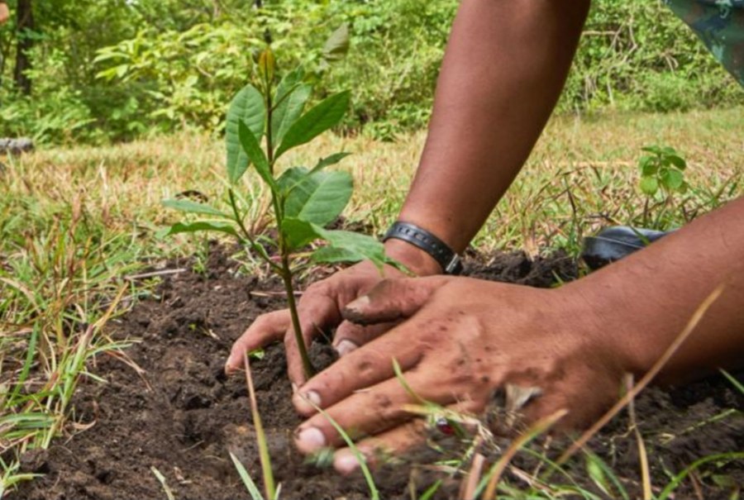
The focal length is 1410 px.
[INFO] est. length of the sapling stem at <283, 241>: 20.3 centimetres.
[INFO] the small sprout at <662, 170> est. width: 5.7 centimetres.
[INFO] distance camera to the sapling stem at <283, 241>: 86.2 centimetres.
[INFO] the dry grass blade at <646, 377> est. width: 0.4 centimetres.
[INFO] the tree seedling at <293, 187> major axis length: 20.0 centimetres.
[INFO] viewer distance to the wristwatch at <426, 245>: 106.4 centimetres.
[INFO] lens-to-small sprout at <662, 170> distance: 134.3 centimetres.
